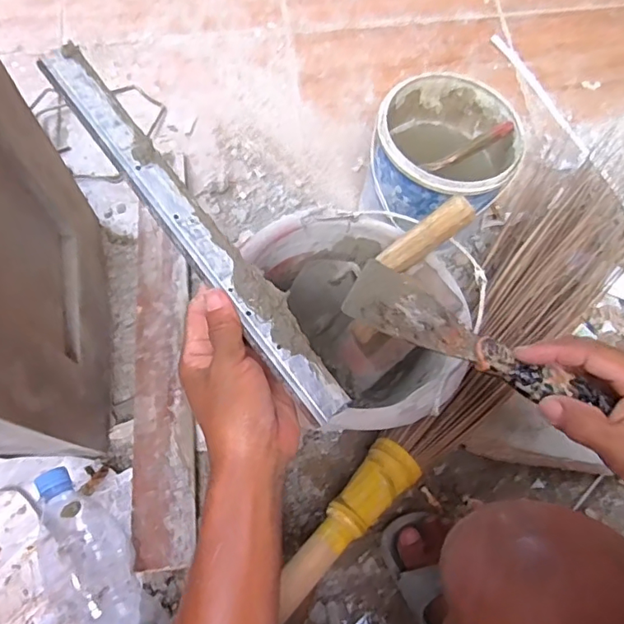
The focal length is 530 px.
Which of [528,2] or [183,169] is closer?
[183,169]

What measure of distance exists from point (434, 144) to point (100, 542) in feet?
2.169

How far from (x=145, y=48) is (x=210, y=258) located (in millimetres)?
750

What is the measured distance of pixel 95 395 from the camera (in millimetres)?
625

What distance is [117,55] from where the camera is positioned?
953 mm

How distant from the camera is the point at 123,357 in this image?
70.6 centimetres

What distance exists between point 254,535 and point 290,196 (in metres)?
0.601

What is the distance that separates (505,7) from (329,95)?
1.212 ft

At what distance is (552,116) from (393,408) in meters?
0.664

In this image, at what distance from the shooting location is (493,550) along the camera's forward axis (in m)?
0.247

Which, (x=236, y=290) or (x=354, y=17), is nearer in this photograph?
(x=236, y=290)

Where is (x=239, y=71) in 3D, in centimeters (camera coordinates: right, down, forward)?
(-12.3, -40.0, 90.7)

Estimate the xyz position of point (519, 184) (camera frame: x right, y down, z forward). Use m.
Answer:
(0.322, -0.195, 0.836)

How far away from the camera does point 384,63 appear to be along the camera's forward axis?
92.7 cm

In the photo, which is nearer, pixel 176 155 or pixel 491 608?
pixel 491 608

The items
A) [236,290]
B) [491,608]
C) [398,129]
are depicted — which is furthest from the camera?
[398,129]

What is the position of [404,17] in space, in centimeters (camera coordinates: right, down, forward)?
(16.2, -51.6, 96.5)

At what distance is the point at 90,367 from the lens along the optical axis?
625mm

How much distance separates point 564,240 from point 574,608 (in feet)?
2.135

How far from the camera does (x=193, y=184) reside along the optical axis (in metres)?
0.826

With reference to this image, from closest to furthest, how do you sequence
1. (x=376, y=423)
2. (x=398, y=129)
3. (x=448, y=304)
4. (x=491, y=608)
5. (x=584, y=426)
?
(x=491, y=608) → (x=584, y=426) → (x=376, y=423) → (x=448, y=304) → (x=398, y=129)

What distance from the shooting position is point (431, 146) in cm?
77.1

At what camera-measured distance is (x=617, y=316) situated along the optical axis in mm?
740
